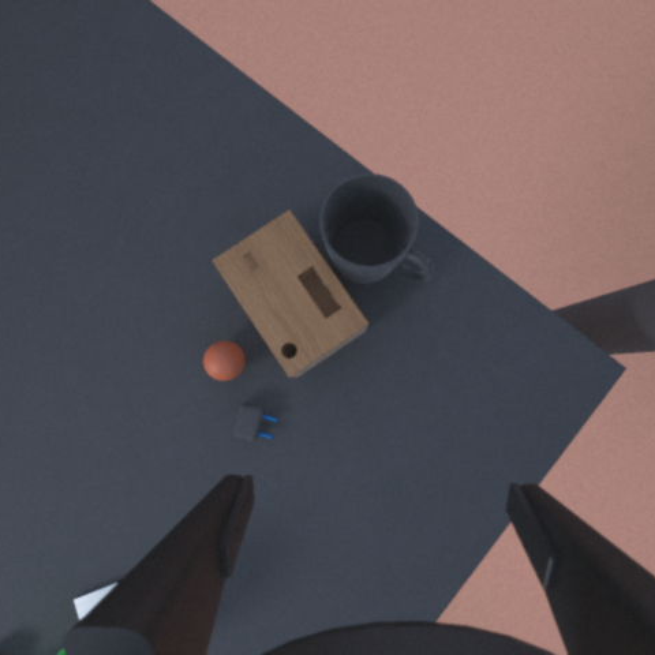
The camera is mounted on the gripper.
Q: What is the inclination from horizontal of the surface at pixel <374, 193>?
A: ~86°
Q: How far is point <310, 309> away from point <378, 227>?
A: ~5.7 in
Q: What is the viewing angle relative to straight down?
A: ~7°
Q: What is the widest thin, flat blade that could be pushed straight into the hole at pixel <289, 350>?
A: ~0.6 in
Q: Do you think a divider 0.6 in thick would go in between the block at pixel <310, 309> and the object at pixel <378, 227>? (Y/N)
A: N
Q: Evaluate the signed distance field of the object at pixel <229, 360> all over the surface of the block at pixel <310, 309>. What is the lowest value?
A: ~1.3 in
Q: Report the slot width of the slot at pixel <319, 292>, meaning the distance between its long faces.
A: ~0.7 in
